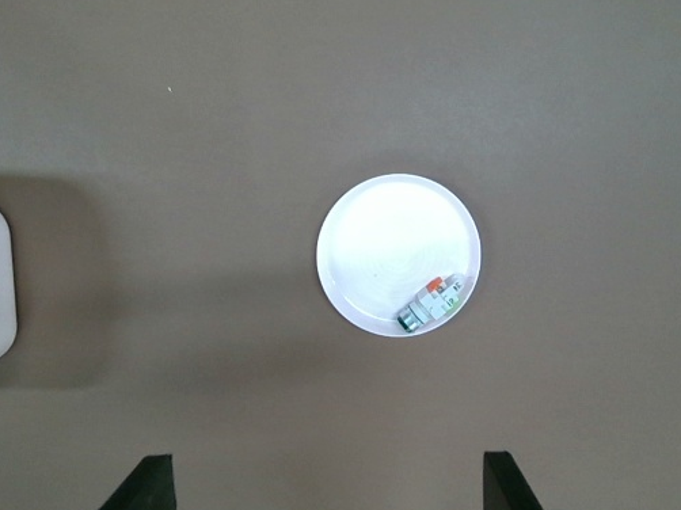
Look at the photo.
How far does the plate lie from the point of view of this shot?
59.8 cm

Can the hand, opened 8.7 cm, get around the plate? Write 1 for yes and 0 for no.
0

